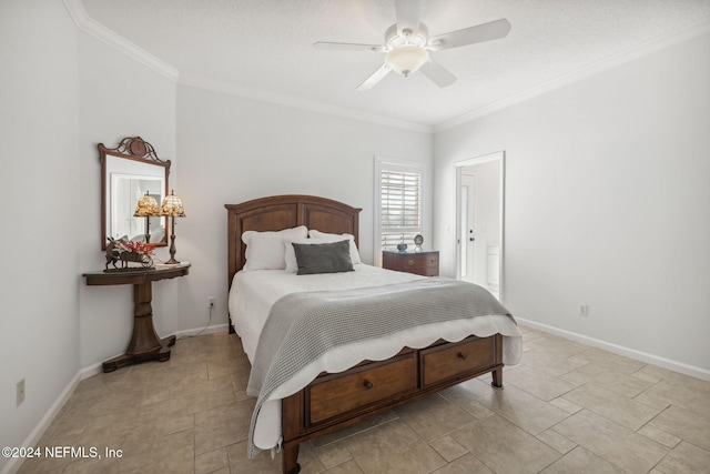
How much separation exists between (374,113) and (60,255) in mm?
3806

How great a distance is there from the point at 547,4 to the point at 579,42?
75cm

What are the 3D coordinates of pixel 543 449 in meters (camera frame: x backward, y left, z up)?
(-1.64, -1.02, -1.14)

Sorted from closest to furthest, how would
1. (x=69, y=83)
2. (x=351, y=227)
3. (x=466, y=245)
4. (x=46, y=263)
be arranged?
1. (x=46, y=263)
2. (x=69, y=83)
3. (x=351, y=227)
4. (x=466, y=245)

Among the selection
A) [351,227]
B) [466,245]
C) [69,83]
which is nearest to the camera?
[69,83]

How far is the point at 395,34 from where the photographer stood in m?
2.12

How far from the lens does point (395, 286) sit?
7.39 feet

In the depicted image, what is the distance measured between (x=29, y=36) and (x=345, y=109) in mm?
3118

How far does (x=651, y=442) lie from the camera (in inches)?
66.7

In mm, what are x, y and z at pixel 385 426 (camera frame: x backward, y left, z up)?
(-1829, -184, -1143)

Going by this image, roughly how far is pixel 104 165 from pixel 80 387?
5.73 feet

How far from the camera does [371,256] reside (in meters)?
4.56

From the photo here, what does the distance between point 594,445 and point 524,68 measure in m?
3.23

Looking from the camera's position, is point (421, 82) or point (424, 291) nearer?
point (424, 291)

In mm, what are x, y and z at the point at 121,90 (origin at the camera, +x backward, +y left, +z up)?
(-2680, 2062, 1293)

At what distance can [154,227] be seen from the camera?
9.96 ft

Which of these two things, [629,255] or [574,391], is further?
[629,255]

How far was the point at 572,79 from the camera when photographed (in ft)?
10.5

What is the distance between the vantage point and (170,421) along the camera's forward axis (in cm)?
188

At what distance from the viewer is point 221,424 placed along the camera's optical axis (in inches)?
73.2

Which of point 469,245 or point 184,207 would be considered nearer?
point 184,207

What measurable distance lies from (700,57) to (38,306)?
4.97 metres

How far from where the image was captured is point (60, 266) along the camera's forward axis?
2.06m
